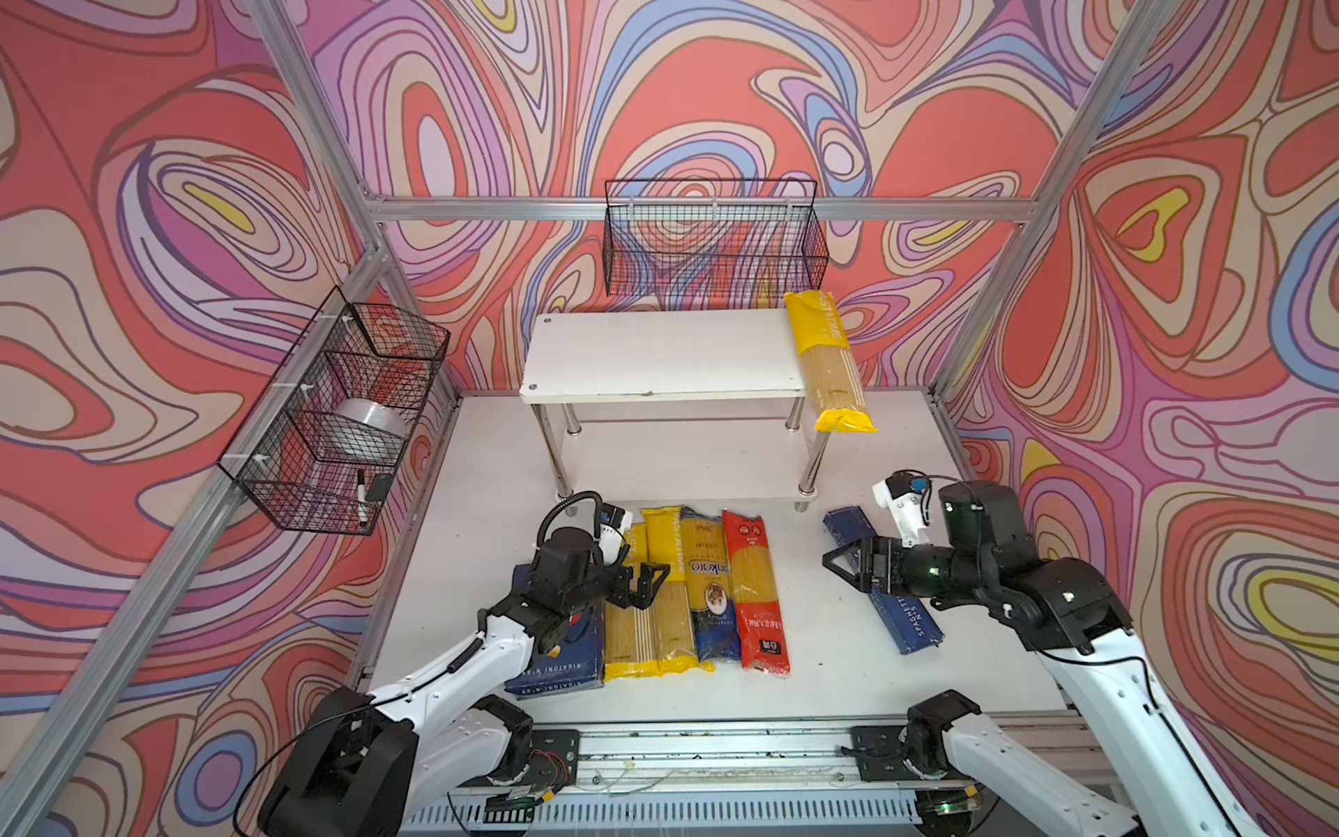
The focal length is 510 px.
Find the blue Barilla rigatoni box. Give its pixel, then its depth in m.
(576, 660), 0.773 m
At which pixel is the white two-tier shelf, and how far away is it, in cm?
(733, 355), 80.2 cm
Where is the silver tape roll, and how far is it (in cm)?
(364, 418), 74.8 cm
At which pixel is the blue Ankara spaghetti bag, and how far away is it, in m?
(712, 570), 0.913 m
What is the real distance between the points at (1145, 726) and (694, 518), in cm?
66.7
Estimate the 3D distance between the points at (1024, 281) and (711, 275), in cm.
60.7
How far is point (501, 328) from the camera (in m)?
1.136
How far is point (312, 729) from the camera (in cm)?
42.2
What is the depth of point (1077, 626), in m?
0.432
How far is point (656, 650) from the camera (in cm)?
83.3
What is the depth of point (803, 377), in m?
0.774
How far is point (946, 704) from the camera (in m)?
0.676
